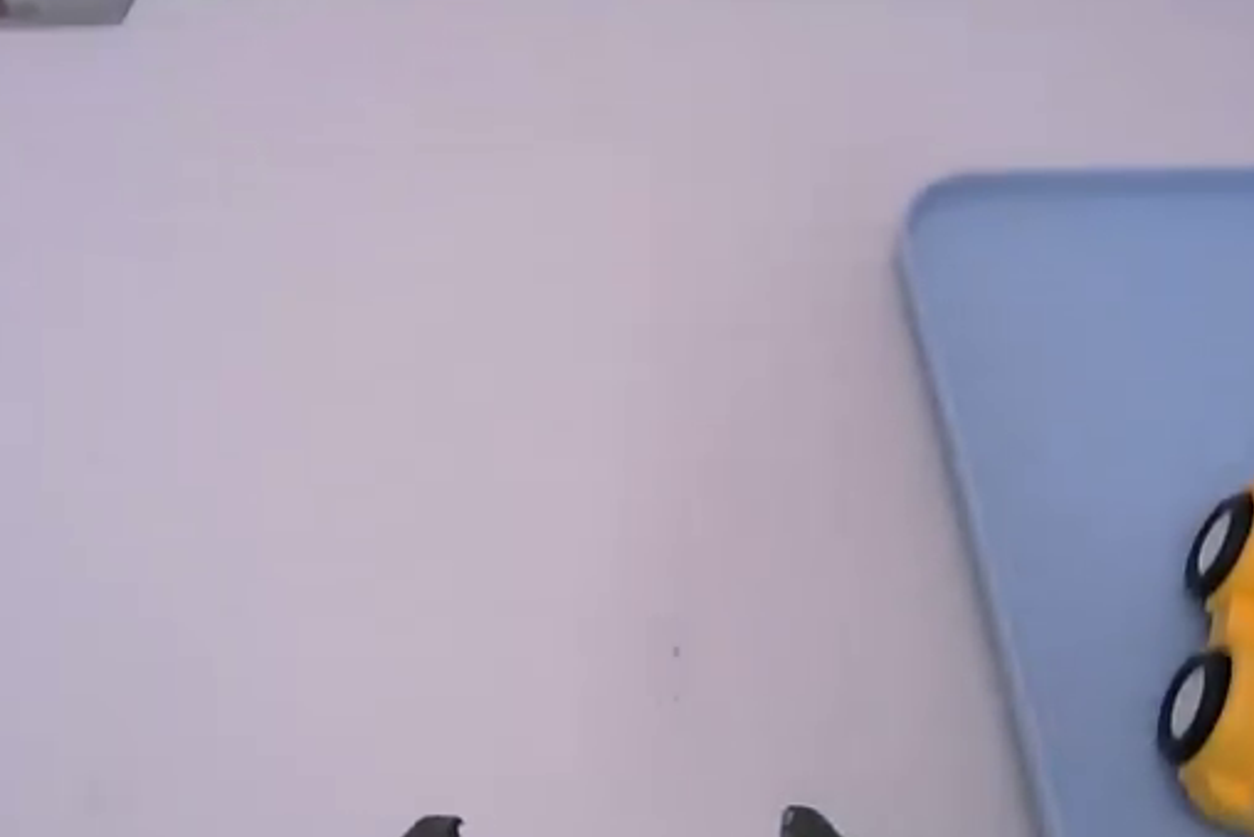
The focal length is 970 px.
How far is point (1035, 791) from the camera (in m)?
0.228
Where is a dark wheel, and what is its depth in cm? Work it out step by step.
Pixel: (1195, 695)
Edges: (1168, 755), (1219, 652)
Size in pixels = √((1219 − 1168)² + (755 − 652)²) = 115 px
Physical size ≈ 2.7 cm
Distance from the camera = focal length × physical size ÷ size in pixels = 970 × 2.7 ÷ 115 = 22.8 cm
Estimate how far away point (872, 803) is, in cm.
22.9
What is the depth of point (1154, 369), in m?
0.299
